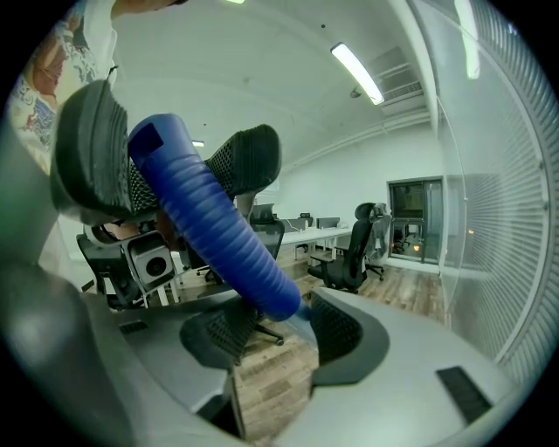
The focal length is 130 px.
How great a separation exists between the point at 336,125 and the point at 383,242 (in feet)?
11.481

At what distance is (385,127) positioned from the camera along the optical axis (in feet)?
7.131

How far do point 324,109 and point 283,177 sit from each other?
3.454 meters

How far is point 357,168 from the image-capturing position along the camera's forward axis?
3222mm

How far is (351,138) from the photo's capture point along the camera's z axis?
2.942 meters

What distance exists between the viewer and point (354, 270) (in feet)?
4.360

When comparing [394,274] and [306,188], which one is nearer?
[394,274]

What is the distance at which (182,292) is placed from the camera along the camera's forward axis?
1.863 m

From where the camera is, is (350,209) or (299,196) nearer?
(350,209)

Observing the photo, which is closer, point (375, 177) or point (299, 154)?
point (375, 177)

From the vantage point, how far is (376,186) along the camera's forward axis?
287.6 cm

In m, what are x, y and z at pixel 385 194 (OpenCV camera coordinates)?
(2.552, -0.730, 2.722)

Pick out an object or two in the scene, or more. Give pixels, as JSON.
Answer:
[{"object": "blue handle", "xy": [210, 217]}]

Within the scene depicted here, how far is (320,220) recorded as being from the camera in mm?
3204

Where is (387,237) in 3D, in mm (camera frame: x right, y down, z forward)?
(2038, 271, 2149)

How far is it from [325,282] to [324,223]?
2094 millimetres

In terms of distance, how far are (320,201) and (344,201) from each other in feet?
2.890

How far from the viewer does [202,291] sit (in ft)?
6.494
